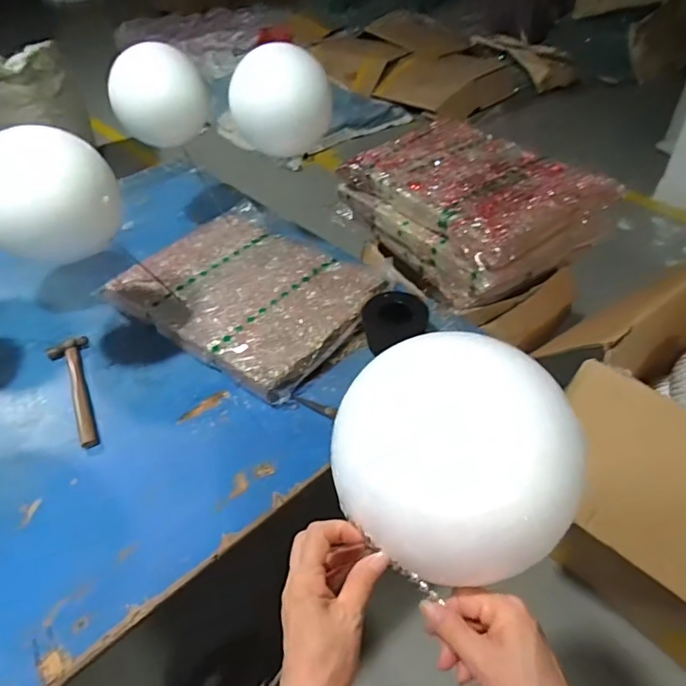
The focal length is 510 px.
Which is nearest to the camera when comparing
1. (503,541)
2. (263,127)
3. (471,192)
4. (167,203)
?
(503,541)

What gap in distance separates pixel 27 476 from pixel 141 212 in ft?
2.762

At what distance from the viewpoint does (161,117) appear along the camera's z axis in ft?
3.558

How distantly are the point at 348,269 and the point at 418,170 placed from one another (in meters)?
0.335

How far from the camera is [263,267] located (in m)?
1.068

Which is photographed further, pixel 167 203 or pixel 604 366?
pixel 167 203

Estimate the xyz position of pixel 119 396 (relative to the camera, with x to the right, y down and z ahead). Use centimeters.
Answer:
(-39.4, 9.5, 89.5)

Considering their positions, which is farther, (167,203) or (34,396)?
(167,203)

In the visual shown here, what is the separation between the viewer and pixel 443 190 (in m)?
1.091

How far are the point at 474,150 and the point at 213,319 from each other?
75.7 centimetres

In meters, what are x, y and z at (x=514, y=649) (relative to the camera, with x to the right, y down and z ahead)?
(0.113, 0.202, 0.333)

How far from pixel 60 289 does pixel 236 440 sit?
676 mm

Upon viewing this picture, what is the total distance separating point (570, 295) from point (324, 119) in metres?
0.678

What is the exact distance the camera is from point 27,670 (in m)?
0.590

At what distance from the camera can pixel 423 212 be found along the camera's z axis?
1.103 m

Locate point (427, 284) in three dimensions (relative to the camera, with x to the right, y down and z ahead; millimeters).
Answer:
(199, -137, 1195)

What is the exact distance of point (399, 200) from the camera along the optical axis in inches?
45.63

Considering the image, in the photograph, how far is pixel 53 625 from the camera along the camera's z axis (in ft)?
2.046

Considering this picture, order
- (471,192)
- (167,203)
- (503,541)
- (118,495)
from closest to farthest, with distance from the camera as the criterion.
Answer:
(503,541)
(118,495)
(471,192)
(167,203)

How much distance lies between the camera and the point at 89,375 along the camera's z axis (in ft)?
3.107

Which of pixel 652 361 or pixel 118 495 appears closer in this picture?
pixel 118 495

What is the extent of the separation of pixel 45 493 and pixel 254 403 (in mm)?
341

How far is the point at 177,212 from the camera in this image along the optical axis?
57.55 inches
